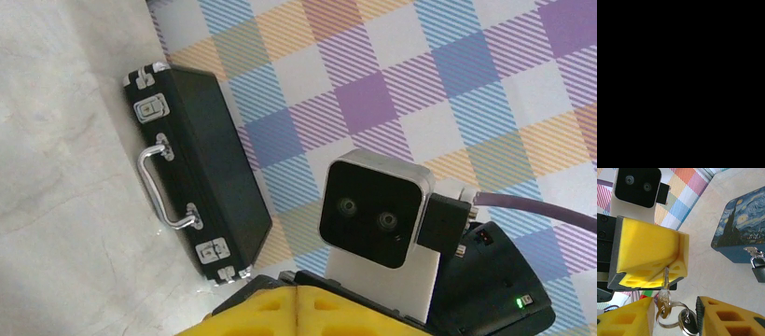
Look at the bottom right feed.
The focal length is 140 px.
How far ahead, along the approach direction, is the padlock located at x=763, y=270 from the gripper fingers in centimetres? -> 12.3
Is the target, the blue tin located at x=752, y=220, left or right of where the fingers are? -> right
What move in the plane normal to the approach direction makes the tool tip face the key located at x=665, y=290 head-on in centimetres? -> 0.7 left / 1.2 up
Gripper frame: the blue tin located at x=752, y=220's up/down offset from the tool axis in centimetres? -> 1.8 up
Would a 40 cm advance of the TCP along its approach vector fall short of the blue tin located at x=752, y=220? Yes or no? -> no
In this wrist-cam shot, is the padlock located at x=763, y=270 on the left or the right side of the fingers? -> right
How far does the camera sit from the key located at x=665, y=290 in centimetres? -> 8.8
